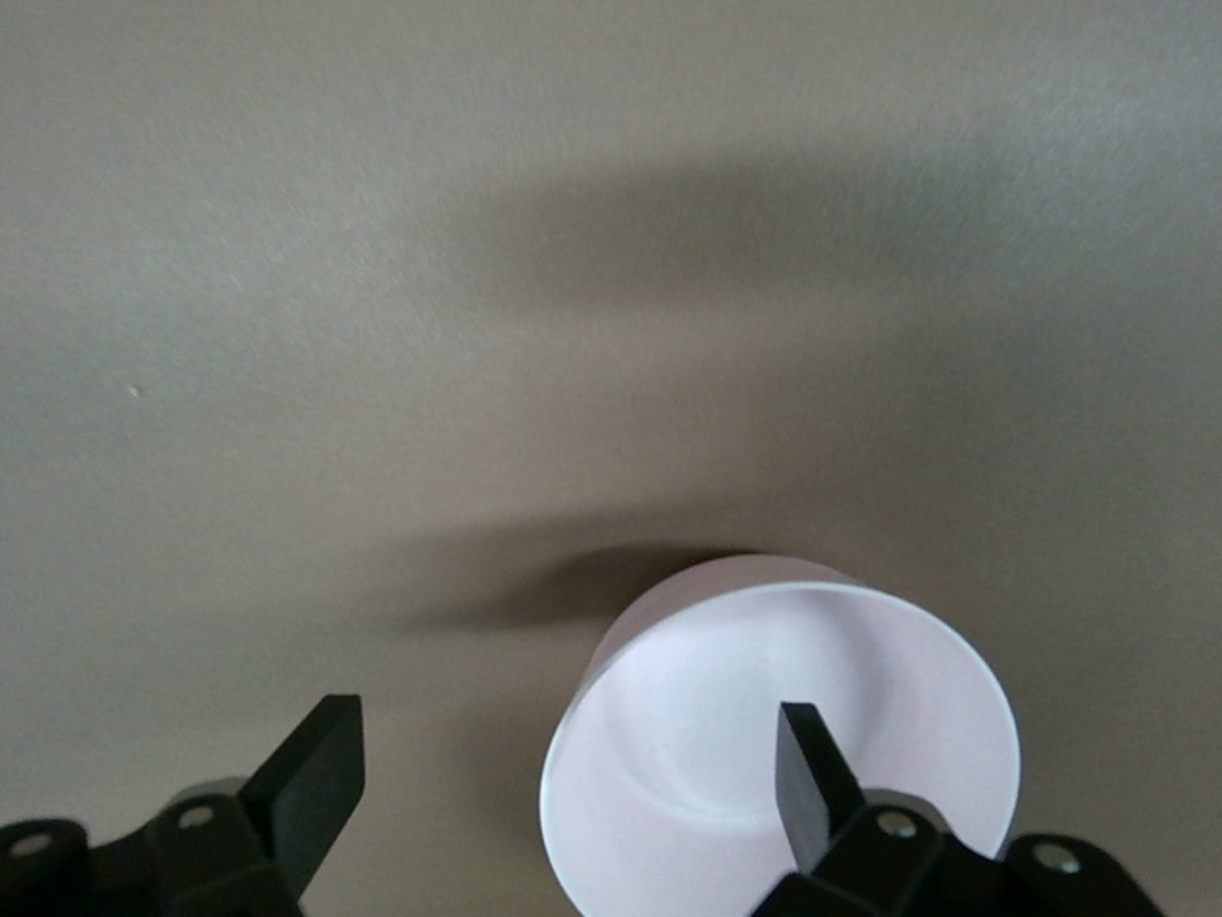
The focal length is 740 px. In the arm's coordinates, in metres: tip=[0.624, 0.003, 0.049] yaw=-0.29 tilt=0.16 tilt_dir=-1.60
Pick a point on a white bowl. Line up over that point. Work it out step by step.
White bowl: at (659, 816)
Going straight down, the gripper lands at: (571, 730)
Error right in the image ≈ 0.024 m
Error up in the image ≈ -0.055 m
Image right, in the arm's axes = (cos(yaw), sin(yaw)) = (cos(-0.29), sin(-0.29)) = (0.958, -0.286)
Image up, in the arm's axes = (-sin(yaw), cos(yaw)) = (0.286, 0.958)
Move = error right × image right + error up × image up = 0.024 × (0.958, -0.286) + (-0.055) × (0.286, 0.958) = (0.007, -0.060) m
New position = tip + move = (0.624, 0.003) + (0.007, -0.060) = (0.631, -0.057) m
Distance to move = √(0.007² + (-0.060)²) = 0.060 m
Already lined up (within 0.02 m)? 0.060 ≥ 0.02, so no
